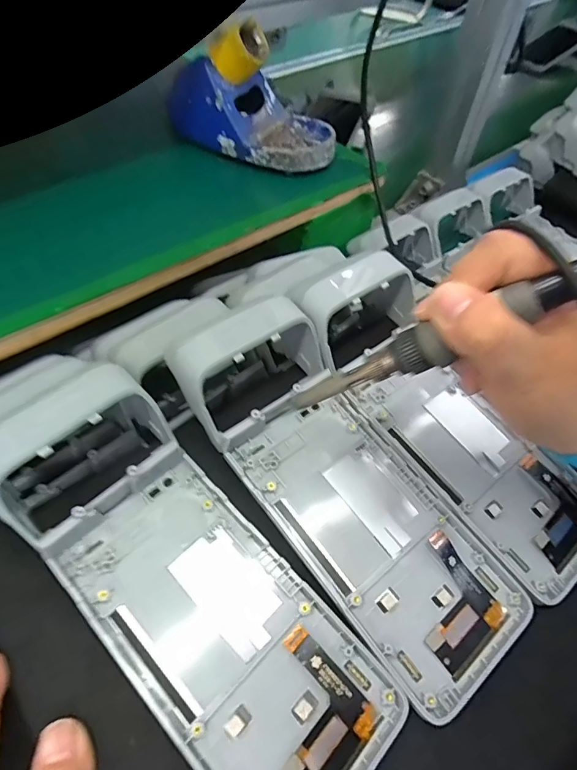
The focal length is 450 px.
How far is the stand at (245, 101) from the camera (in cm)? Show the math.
Edge pixels: (222, 32), (321, 170)
Real span ≈ 14.5 cm
Span in the image = √((321 - 222)² + (170 - 32)²) = 170 px
Depth = focal length × real span / span in the image = 450 × 14.5 / 170 = 38.4 cm
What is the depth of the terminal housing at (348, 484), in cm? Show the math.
Edge pixels: (216, 320), (489, 676)
Real span ≈ 23.9 cm
Span in the image = √((489 - 216)² + (676 - 320)²) = 449 px
Depth = focal length × real span / span in the image = 450 × 23.9 / 449 = 24.0 cm
